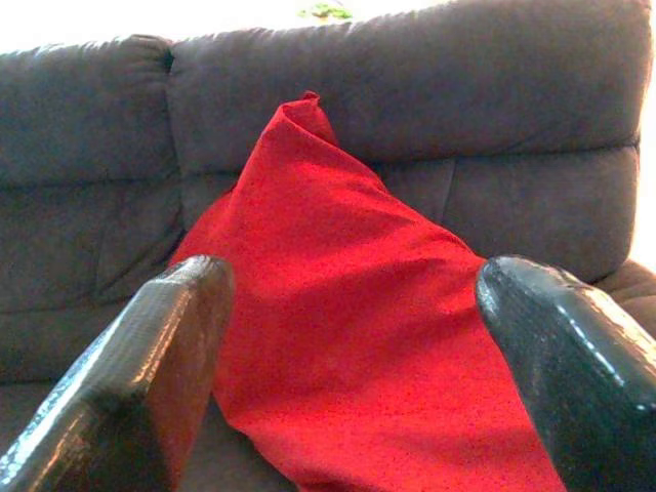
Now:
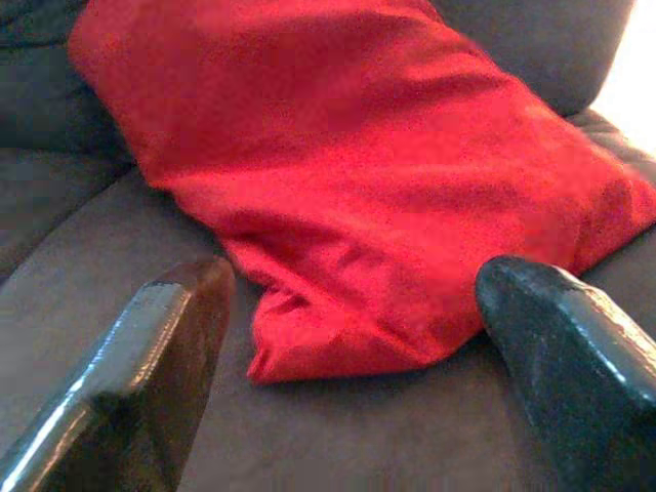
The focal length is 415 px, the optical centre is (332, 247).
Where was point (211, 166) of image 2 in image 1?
[279, 409]
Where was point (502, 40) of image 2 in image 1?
[520, 233]
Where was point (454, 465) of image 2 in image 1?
out of view
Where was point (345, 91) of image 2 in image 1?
[387, 331]
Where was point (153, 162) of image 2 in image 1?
[229, 404]
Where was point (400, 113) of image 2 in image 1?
[439, 345]
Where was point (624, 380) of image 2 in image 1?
on the gripper
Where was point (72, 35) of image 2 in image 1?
hidden
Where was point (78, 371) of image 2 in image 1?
on the gripper
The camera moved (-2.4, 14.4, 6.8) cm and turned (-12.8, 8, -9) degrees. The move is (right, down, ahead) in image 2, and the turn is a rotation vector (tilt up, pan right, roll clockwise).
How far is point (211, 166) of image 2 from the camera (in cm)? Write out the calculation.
Same point in image 1: (279, 409)
Lens distortion: small
With the camera's turn undone = (279, 409) rotated by (12.8, -8, 9) degrees = (206, 298)
Parallax in y = 298 - 166 = 132 px
Pixels from centre = 298 - 247 = 51 px
Depth = (focal length * move down - pixels from centre * move ahead) / parallax = (415 * 14.4 - 51 * 6.8) / 132 = (5976 - 346.8) / 132 = 5629.2 / 132 = 42.6 cm
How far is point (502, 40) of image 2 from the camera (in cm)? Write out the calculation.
Same point in image 1: (520, 233)
Lens distortion: small
With the camera's turn undone = (520, 233) rotated by (12.8, -8, 9) degrees = (465, 166)
Parallax in y = 166 - 40 = 126 px
Pixels from centre = 166 - 247 = -81 px
Depth = (focal length * move down - pixels from centre * move ahead) / parallax = (415 * 14.4 - (-81) * 6.8) / 126 = (5976 - (-550.8)) / 126 = 6526.8 / 126 = 51.8 cm
